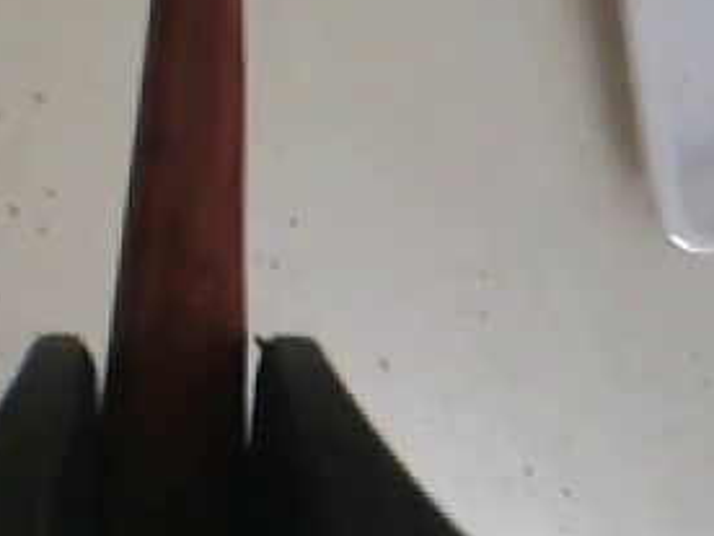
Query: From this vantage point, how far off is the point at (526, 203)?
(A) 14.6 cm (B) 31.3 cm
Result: (B) 31.3 cm
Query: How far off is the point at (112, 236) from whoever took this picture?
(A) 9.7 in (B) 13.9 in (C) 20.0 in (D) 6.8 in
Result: (A) 9.7 in
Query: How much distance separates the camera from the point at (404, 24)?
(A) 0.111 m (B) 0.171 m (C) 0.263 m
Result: (C) 0.263 m
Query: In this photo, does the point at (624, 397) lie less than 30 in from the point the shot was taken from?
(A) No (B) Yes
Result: (B) Yes
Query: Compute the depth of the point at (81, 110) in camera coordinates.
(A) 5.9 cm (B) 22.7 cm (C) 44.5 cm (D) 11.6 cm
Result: (B) 22.7 cm
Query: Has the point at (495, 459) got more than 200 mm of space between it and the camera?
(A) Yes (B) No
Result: (A) Yes
